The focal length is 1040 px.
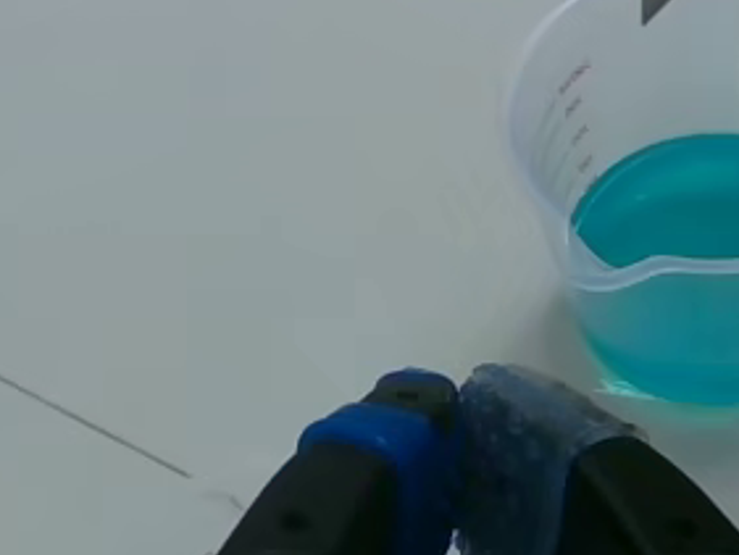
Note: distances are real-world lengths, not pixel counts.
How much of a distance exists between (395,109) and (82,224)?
0.12 meters

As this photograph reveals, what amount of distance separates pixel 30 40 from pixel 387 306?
0.718ft

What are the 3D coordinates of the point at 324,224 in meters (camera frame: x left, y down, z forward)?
(0.015, -0.017, 0.344)

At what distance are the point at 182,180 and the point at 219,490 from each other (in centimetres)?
12.3

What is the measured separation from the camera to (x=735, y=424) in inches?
10.69

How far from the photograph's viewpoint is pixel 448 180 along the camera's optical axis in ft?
1.11

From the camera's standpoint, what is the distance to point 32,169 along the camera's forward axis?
1.306ft

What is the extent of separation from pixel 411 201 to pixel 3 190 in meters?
0.16

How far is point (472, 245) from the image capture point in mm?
323

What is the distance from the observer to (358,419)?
0.11 m

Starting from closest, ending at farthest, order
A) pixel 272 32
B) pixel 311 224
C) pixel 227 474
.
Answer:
1. pixel 227 474
2. pixel 311 224
3. pixel 272 32

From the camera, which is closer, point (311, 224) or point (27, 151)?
point (311, 224)

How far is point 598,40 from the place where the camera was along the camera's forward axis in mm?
271

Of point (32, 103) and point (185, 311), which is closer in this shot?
point (185, 311)

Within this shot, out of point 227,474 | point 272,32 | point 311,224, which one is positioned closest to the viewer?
point 227,474

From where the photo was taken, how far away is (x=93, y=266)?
0.36m

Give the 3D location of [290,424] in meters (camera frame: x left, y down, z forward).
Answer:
(0.024, 0.044, 0.307)

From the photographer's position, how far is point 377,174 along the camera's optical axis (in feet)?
1.14

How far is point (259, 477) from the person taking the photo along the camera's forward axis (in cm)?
30.0

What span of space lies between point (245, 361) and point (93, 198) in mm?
101

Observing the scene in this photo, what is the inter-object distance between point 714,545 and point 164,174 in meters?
0.31

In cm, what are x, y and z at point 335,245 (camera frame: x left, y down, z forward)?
(1.1, -1.0, 33.8)
